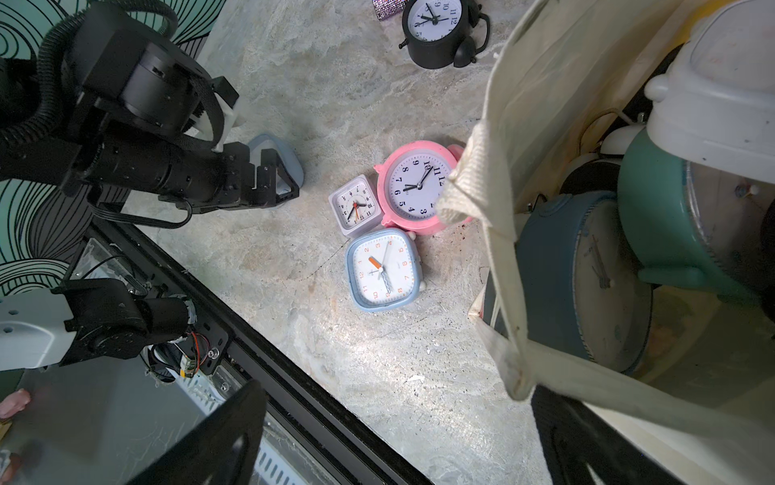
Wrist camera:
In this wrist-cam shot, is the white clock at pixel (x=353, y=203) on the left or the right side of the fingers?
left
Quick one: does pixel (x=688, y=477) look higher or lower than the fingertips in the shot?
lower
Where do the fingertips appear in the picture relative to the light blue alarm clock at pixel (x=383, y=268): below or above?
below
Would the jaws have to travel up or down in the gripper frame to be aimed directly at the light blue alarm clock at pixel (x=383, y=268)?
down
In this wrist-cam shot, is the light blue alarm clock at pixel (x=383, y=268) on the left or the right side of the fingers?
left
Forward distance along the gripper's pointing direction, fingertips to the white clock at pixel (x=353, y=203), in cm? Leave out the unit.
29
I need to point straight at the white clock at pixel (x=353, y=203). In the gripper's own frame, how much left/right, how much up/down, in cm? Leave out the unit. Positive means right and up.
[-6, -4]
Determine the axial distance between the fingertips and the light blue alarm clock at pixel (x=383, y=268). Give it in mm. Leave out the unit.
230
